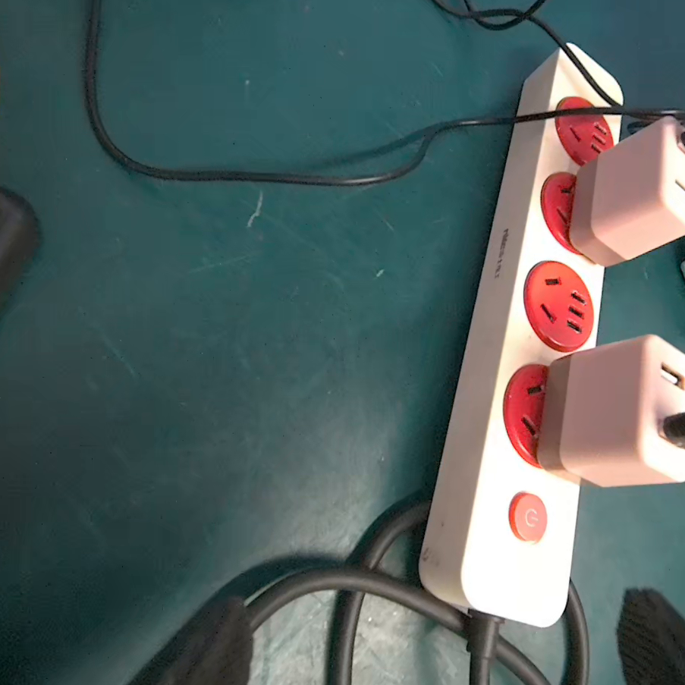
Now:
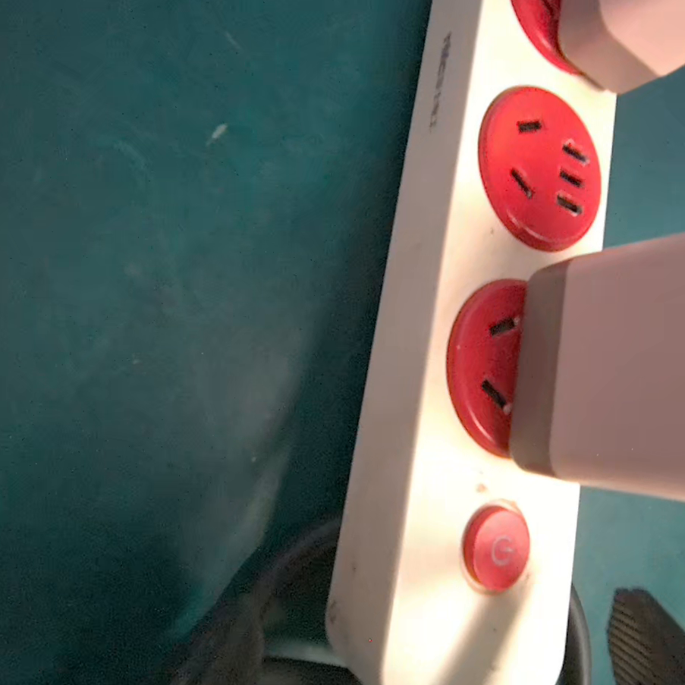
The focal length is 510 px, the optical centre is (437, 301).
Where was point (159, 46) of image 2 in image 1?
[355, 228]
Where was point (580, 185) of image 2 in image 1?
[581, 316]
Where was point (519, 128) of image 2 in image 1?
[546, 282]
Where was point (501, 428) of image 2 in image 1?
[532, 446]
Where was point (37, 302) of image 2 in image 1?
[289, 353]
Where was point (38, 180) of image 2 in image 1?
[296, 291]
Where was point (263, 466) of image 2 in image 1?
[386, 465]
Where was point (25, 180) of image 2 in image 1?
[291, 291]
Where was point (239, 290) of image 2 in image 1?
[382, 360]
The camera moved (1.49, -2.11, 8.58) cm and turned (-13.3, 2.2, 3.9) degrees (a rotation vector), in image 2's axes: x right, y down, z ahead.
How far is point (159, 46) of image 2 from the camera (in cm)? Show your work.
Same point in image 1: (355, 228)
Lens distortion: small, but non-square pixels can throw off triangulation
Estimated depth ≈ 10.8 cm
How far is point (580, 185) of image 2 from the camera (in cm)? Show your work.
Same point in image 1: (581, 316)
Lens distortion: small, but non-square pixels can throw off triangulation
Estimated depth ≈ 11.9 cm
